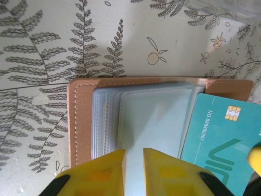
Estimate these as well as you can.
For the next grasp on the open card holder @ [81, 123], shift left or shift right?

left

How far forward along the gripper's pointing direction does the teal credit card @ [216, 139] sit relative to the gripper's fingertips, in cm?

2.8

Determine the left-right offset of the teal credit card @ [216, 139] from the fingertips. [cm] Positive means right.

+6.4

